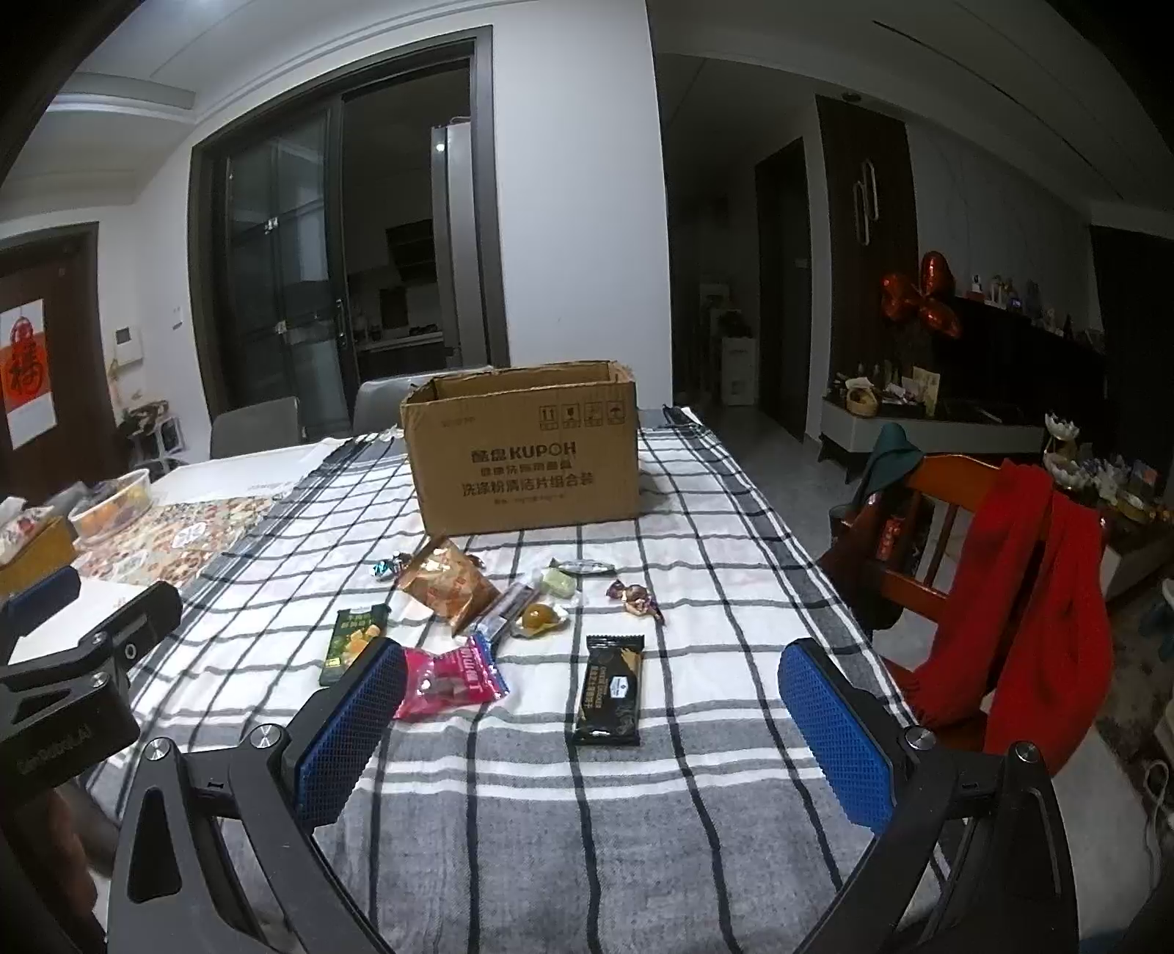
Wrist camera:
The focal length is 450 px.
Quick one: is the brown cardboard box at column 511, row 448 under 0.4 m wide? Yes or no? Yes
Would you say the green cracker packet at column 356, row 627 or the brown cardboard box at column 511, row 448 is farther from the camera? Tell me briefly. The brown cardboard box, by depth.
